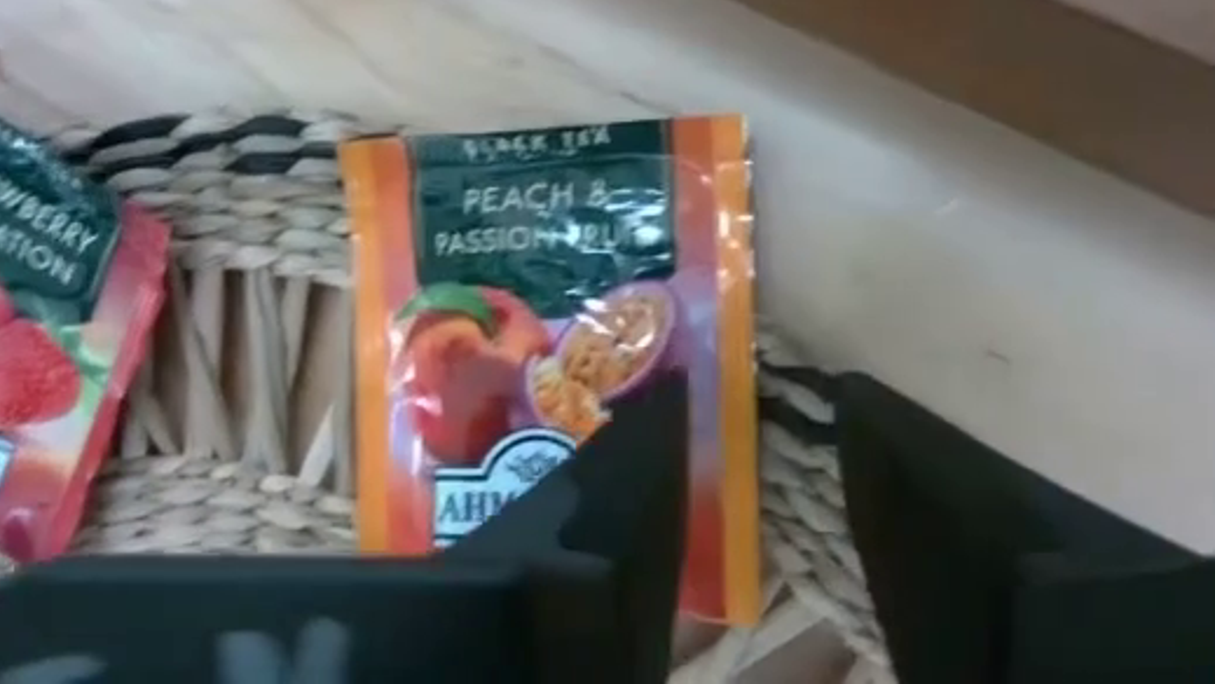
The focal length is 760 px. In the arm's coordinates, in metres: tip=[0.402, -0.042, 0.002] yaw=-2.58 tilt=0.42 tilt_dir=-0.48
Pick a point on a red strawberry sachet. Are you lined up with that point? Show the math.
Red strawberry sachet: at (50, 249)
Going straight down, the gripper lands at: (769, 390)
Offset right in the image ≈ -0.125 m
Offset up in the image ≈ 0.022 m
Image right, in the arm's axes = (cos(yaw), sin(yaw)) = (cos(-2.58), sin(-2.58)) = (-0.846, -0.533)
Image up, in the arm's axes = (-sin(yaw), cos(yaw)) = (0.533, -0.846)
Move = offset right · image right + offset up · image up = -0.125 · (-0.846, -0.533) + 0.022 · (0.533, -0.846) = (0.117, 0.048) m
Goal = tip + move = (0.402, -0.042) + (0.117, 0.048) = (0.519, 0.006) m
Length of the move = √(0.117² + 0.048²) = 0.126 m
Lined up (within 0.02 m)? 0.126 ≥ 0.02, so no
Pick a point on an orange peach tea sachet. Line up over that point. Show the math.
Orange peach tea sachet: at (555, 240)
Going straight down, the gripper lands at: (769, 390)
Offset right in the image ≈ -0.033 m
Offset up in the image ≈ 0.023 m
Image right, in the arm's axes = (cos(yaw), sin(yaw)) = (cos(-2.58), sin(-2.58)) = (-0.846, -0.533)
Image up, in the arm's axes = (-sin(yaw), cos(yaw)) = (0.533, -0.846)
Move = offset right · image right + offset up · image up = -0.033 · (-0.846, -0.533) + 0.023 · (0.533, -0.846) = (0.040, -0.002) m
Goal = tip + move = (0.402, -0.042) + (0.040, -0.002) = (0.442, -0.044) m
Length of the move = √(0.040² + (-0.002)²) = 0.040 m
Lined up before the move (within 0.02 m)? 0.040 ≥ 0.02, so no
